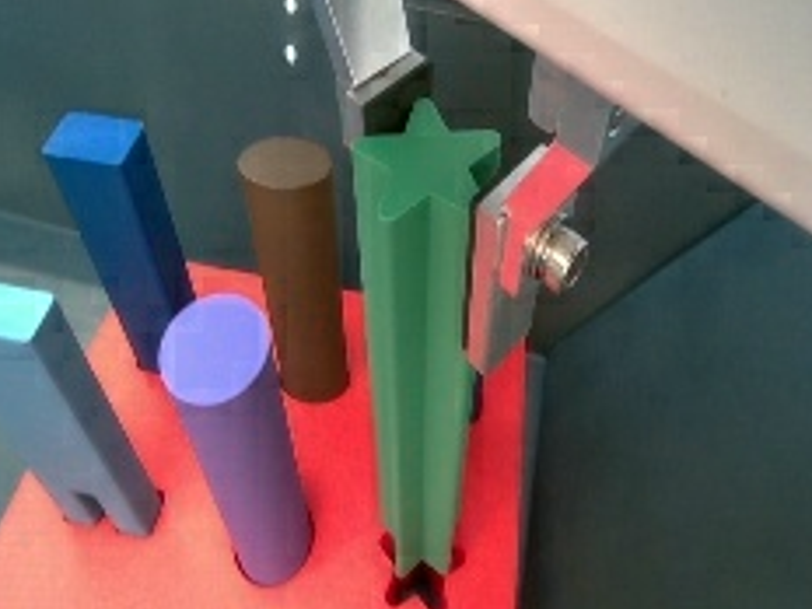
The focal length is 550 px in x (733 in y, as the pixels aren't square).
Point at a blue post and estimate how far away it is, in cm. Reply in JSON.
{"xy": [106, 169], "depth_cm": 20.1}
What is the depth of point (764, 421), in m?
0.221
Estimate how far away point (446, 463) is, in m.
0.188
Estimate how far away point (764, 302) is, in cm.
24.6
